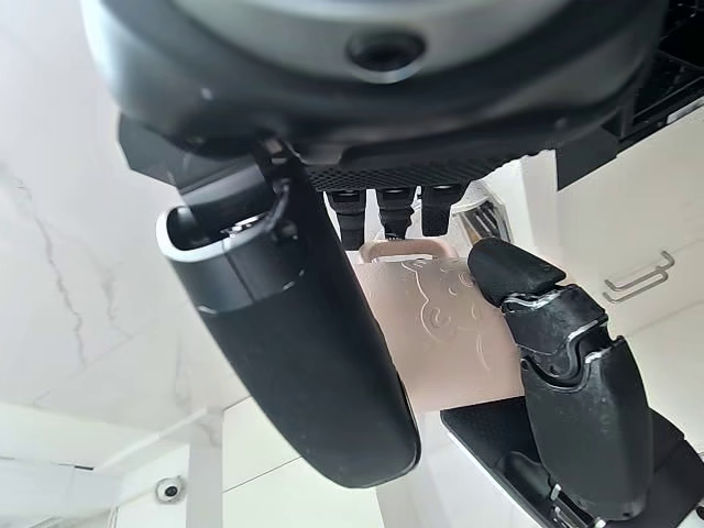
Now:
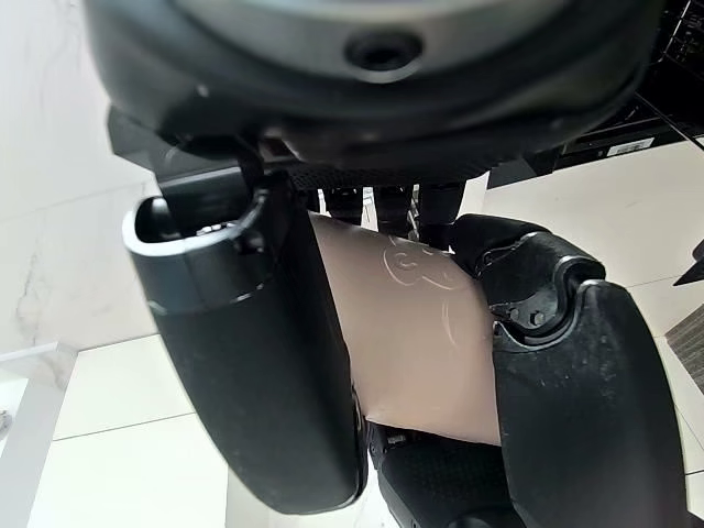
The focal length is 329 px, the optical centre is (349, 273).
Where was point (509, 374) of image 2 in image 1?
on the gripper
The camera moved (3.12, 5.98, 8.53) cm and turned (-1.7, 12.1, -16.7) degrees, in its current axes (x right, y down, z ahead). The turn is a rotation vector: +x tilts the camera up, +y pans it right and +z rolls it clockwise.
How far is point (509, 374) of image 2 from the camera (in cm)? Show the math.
Same point in image 1: it moves with the camera, so can't triangulate
Depth ≈ 7.3 cm
